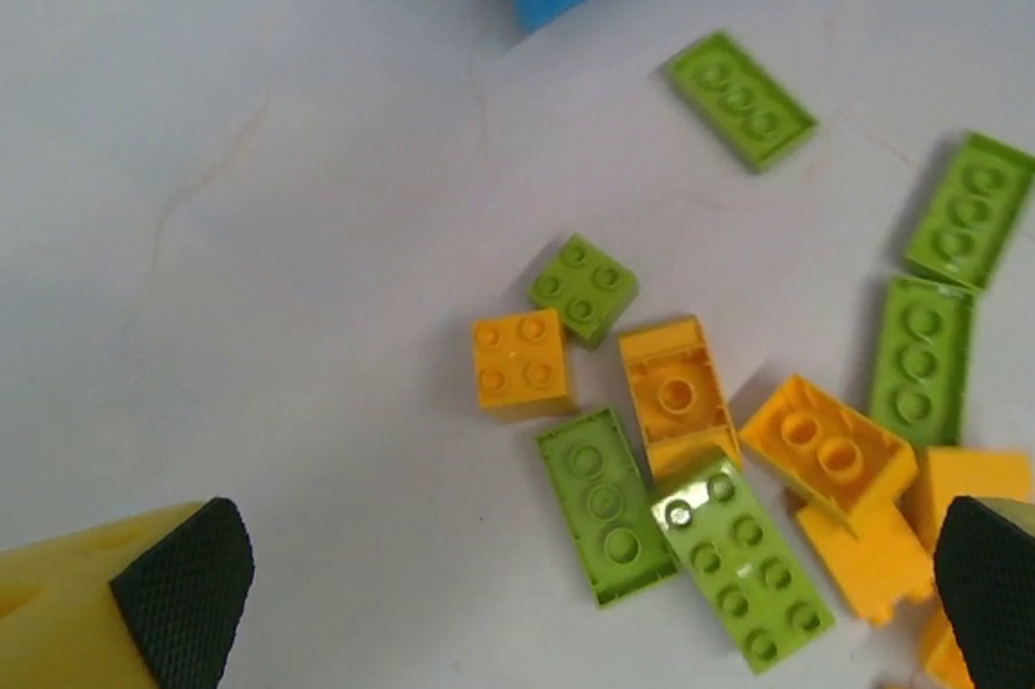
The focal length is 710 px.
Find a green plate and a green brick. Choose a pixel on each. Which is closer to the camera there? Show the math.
Green plate: pixel (610, 504), depth ≈ 25.5 cm
Green brick: pixel (743, 561), depth ≈ 22.5 cm
Depths: 22.5 < 25.5
Closer to the camera: green brick
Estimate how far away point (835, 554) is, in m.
0.235
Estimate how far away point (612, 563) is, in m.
0.245
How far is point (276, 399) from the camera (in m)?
0.291
